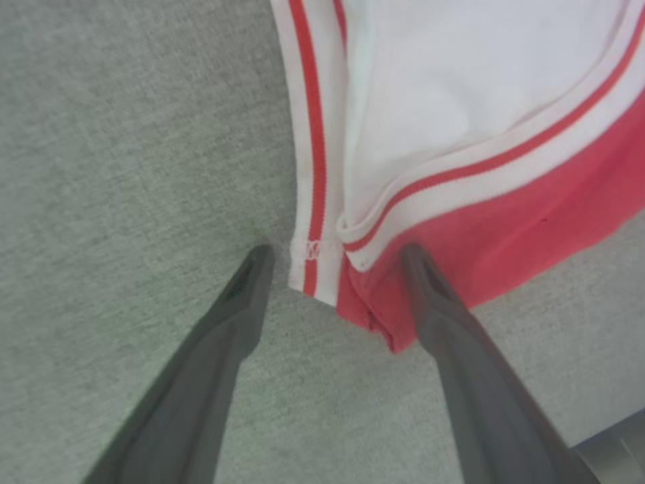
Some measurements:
### Estimate how far from the lens the spot at pixel (394,297) is. (in centimeters)
About 10 cm

### I'm wondering how far the spot at pixel (209,85) is from the spot at pixel (406,400). (in centimeters)
About 13 cm

### Find the depth of the spot at pixel (388,68). (in centimeters)
About 9 cm

### Which one is more distant from the lens: the spot at pixel (406,400) or the spot at pixel (183,153)?
The spot at pixel (406,400)

### Report the depth value at the spot at pixel (209,85). (in centimeters)
About 9 cm

### For this image, determine the depth of the spot at pixel (553,294). (in centimeters)
About 12 cm

### Camera distance of the spot at pixel (39,464)? (in centimeters)
About 12 cm

### Find the distance between the spot at pixel (183,153) and the spot at pixel (388,68). (in centimeters)
About 6 cm

